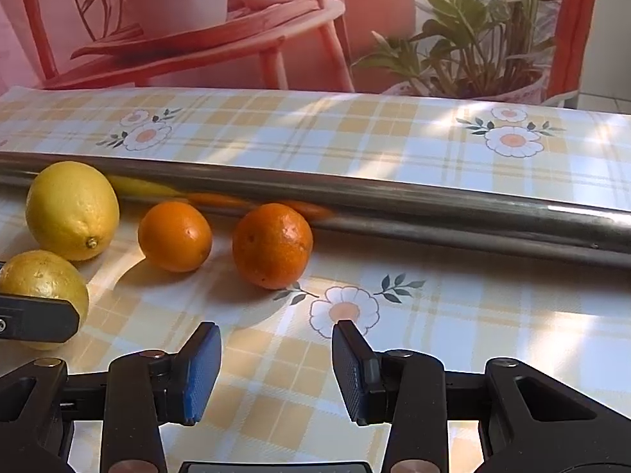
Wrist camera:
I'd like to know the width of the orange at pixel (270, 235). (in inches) 1.4
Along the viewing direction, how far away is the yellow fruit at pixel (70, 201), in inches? 9.4
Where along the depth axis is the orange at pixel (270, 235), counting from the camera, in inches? 8.4
